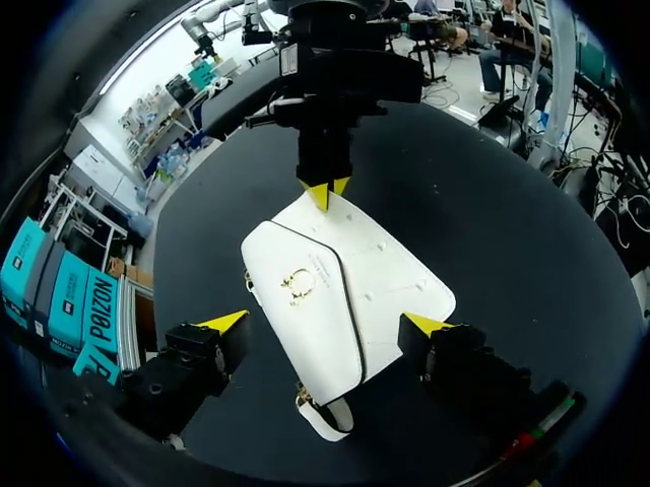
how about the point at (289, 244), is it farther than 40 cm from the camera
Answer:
No.
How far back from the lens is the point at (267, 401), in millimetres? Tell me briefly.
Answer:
Looking through the camera, the point at (267, 401) is about 192 mm away.
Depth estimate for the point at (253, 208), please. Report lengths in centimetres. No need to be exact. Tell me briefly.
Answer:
The depth of the point at (253, 208) is 35 cm.
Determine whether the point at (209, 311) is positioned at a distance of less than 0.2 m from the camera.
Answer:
No.
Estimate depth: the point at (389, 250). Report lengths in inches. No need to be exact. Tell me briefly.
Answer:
The point at (389, 250) lies at roughly 7 in from the camera.
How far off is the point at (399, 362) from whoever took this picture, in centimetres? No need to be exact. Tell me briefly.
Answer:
The estimated depth of the point at (399, 362) from the camera is 17 cm.
